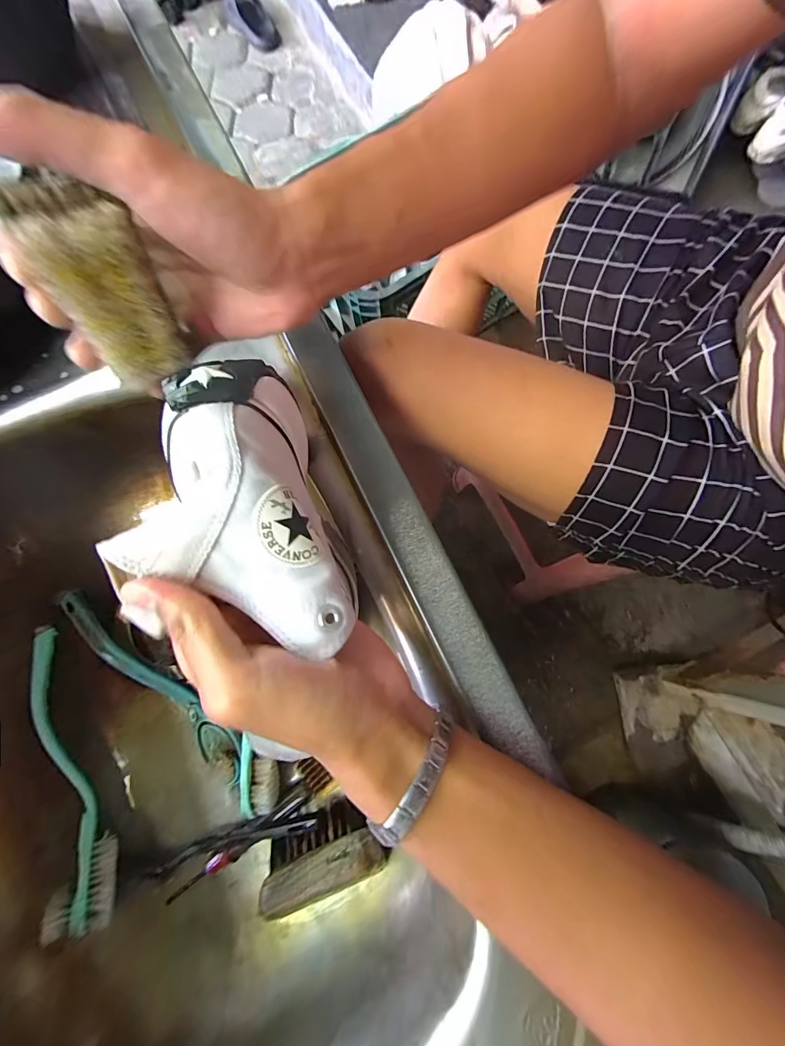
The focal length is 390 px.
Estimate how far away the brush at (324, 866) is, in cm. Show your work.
Edges: (258, 913), (378, 842)
Actual span across the view: about 10.8 cm
Span in the image = sqrt((378 - 258)^2 + (913 - 842)^2) = 139 px
Depth = focal length * actual span / span in the image = 390 * 10.8 / 139 = 30.3 cm
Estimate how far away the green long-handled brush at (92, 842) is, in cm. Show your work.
Edges: (50, 625), (67, 939)
Actual span across the view: about 25.9 cm
Span in the image = sqrt((67 - 50)^2 + (939 - 625)^2) = 314 px
Depth = focal length * actual span / span in the image = 390 * 25.9 / 314 = 32.2 cm
